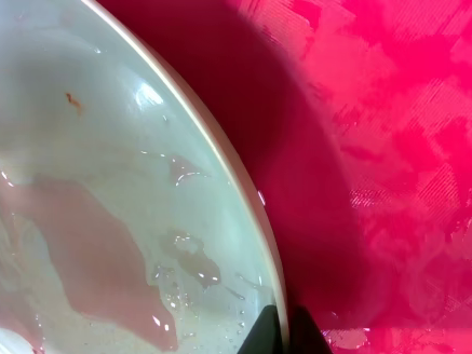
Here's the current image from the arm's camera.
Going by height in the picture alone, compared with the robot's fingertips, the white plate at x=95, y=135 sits higher.
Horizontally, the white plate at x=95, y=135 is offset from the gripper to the left.
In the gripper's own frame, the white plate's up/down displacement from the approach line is 47 millimetres up.
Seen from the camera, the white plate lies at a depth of 93 millimetres.
